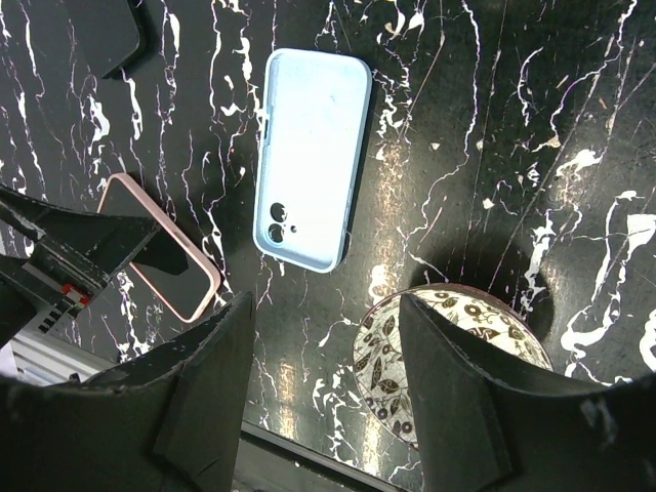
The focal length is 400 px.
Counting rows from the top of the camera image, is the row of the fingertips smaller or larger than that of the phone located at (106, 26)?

The row number is larger for the fingertips.

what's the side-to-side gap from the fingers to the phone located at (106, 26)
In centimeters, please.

For the fingers to line up with the phone located at (106, 26), the hand should shift 18.9cm to the left.

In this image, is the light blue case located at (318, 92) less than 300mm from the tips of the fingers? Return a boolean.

true

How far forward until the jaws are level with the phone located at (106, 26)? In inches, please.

Along the tool axis, the phone located at (106, 26) sits beyond the tool tip by 11.1in.

